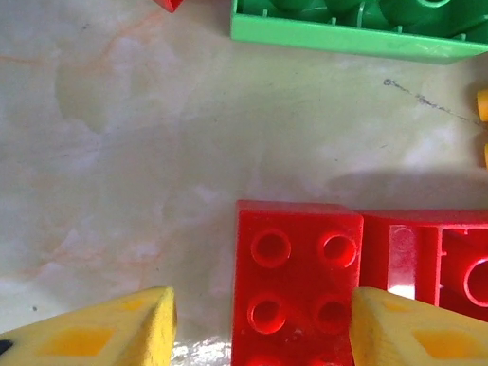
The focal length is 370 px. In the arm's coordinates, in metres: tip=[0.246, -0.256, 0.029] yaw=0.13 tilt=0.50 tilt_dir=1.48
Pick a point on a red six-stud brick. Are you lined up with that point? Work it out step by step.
Red six-stud brick: pixel (295, 299)
Going straight down, the gripper lands at: (262, 282)
Offset right in the image ~ 0.007 m
Offset up in the image ~ -0.003 m
Image right, in the arm's axes = (cos(yaw), sin(yaw)) = (cos(0.13), sin(0.13)) = (0.992, 0.130)
Image up, in the arm's axes = (-sin(yaw), cos(yaw)) = (-0.130, 0.992)
Move = offset right * image right + offset up * image up = 0.007 * (0.992, 0.130) + (-0.003) * (-0.130, 0.992) = (0.007, -0.002) m
New position = tip + move = (0.246, -0.256) + (0.007, -0.002) = (0.253, -0.258) m
Distance to move = sqrt(0.007**2 + (-0.002)**2) = 0.007 m
Lined up (within 0.02 m)? 0.007 < 0.02, so yes
